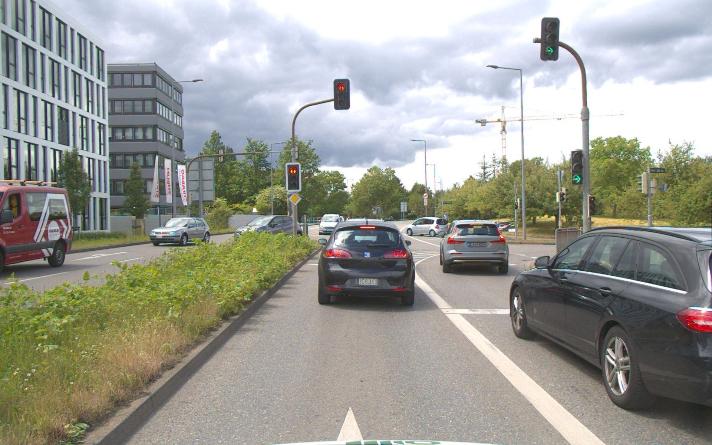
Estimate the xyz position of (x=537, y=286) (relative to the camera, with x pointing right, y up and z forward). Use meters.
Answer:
(2.15, -0.80, 7.36)

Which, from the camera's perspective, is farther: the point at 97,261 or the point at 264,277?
the point at 97,261

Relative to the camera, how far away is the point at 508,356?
22.4 ft

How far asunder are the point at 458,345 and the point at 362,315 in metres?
2.49

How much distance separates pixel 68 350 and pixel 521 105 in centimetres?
3538

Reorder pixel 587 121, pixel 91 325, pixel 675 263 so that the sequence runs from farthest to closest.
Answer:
pixel 587 121 → pixel 91 325 → pixel 675 263

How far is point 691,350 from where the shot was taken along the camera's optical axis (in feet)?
13.5

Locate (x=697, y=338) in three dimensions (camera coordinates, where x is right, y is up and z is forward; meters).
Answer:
(2.30, -0.78, 4.10)

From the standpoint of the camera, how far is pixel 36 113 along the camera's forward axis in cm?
4659

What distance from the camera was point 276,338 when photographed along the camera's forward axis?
761cm

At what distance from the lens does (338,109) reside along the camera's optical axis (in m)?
23.8

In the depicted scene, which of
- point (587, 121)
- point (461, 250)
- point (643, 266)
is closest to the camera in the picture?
point (643, 266)

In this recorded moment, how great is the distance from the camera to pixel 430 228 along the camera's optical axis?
4943 cm

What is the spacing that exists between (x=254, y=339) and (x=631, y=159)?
227 ft

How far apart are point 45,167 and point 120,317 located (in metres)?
47.1

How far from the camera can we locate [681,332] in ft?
14.0

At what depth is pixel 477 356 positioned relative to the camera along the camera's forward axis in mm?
6840

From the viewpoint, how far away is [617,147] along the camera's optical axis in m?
69.4

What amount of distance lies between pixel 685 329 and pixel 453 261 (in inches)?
485

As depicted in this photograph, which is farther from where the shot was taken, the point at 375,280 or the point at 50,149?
the point at 50,149

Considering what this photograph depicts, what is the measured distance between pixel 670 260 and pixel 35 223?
1662 centimetres

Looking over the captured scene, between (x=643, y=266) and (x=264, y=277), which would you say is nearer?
(x=643, y=266)

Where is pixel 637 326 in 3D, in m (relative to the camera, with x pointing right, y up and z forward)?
(2.28, -0.85, 4.95)
